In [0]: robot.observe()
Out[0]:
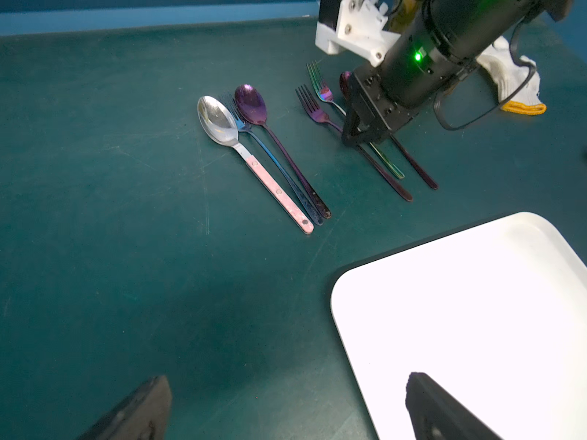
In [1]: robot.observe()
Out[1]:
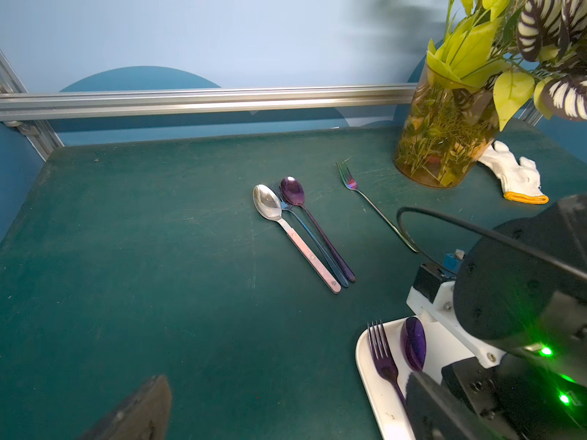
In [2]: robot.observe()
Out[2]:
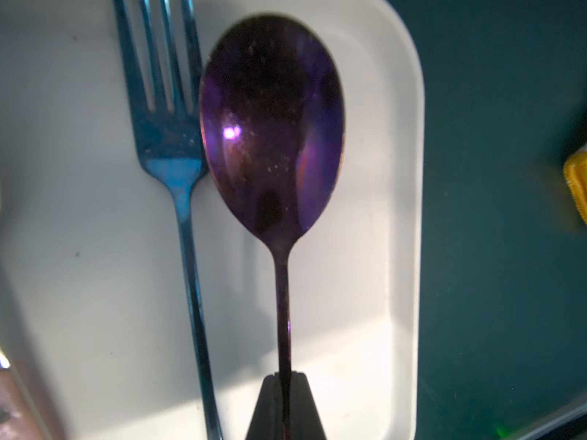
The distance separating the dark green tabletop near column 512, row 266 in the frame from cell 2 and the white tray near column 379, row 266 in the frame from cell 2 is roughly 10 cm.
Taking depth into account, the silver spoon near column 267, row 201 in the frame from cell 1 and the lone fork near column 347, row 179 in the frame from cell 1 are 17 cm apart.
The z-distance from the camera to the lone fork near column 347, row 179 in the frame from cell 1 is 47 cm.
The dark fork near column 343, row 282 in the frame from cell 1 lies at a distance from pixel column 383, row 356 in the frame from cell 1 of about 9 cm.
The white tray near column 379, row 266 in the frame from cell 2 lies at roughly 12 cm from the camera.
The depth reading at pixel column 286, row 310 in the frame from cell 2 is 9 cm.
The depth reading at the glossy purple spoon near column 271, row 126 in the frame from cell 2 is 7 cm.
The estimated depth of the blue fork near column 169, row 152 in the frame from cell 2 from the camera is 8 cm.
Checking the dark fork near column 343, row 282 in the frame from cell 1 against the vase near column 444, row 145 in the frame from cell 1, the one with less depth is the dark fork.
